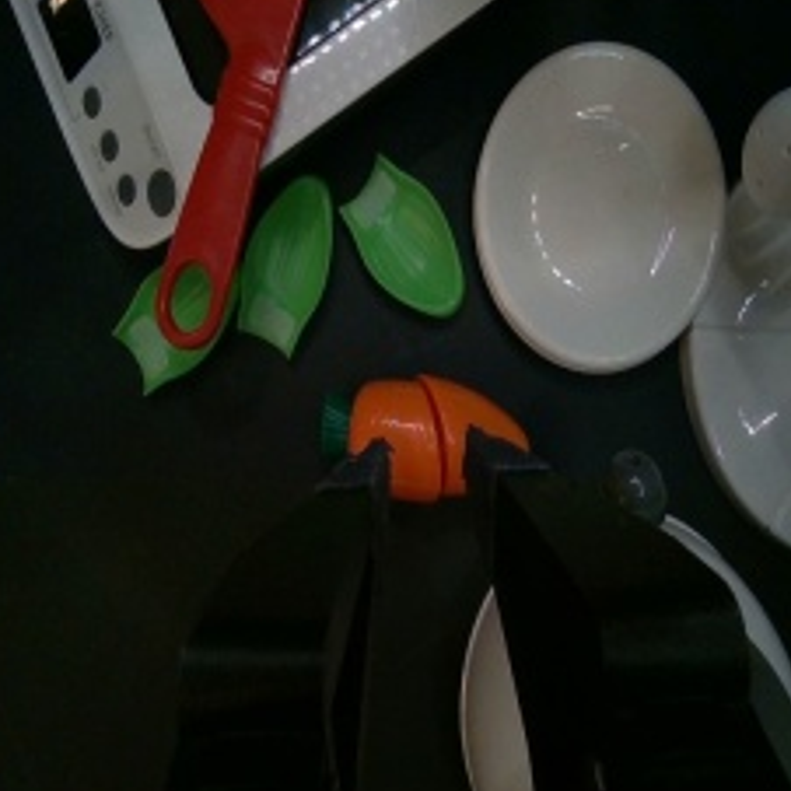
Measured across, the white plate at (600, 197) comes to ten centimetres.
